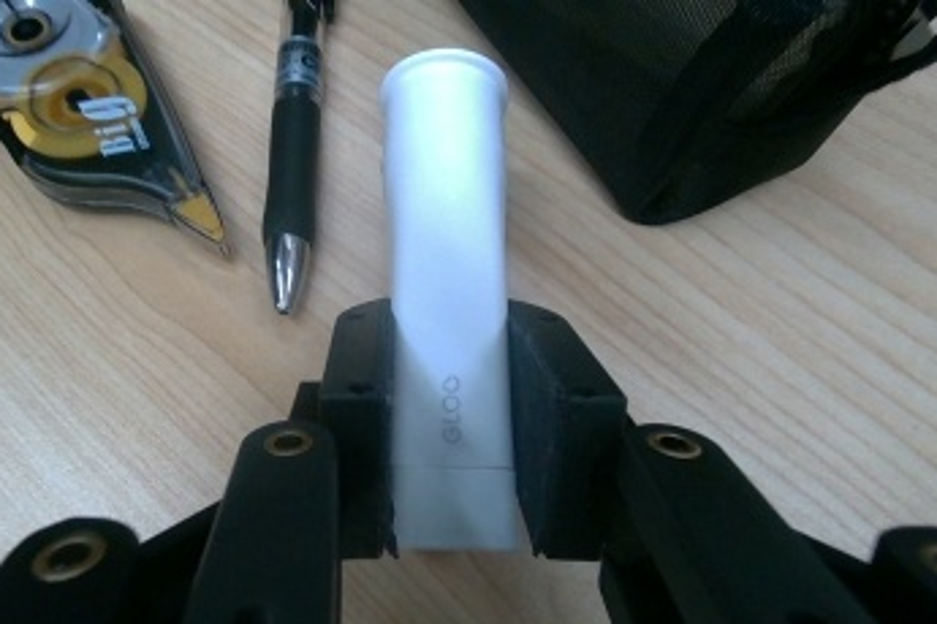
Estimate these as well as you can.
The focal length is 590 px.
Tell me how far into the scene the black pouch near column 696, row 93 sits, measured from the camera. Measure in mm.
I'd say 105 mm.

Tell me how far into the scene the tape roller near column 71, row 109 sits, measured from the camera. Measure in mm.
I'd say 135 mm.

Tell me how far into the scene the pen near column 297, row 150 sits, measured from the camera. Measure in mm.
I'd say 135 mm.

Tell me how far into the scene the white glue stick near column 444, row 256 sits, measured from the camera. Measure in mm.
I'd say 96 mm.

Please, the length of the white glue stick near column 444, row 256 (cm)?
It measures roughly 8.5 cm.

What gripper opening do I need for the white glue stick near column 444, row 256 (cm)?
The white glue stick near column 444, row 256: about 1.8 cm.

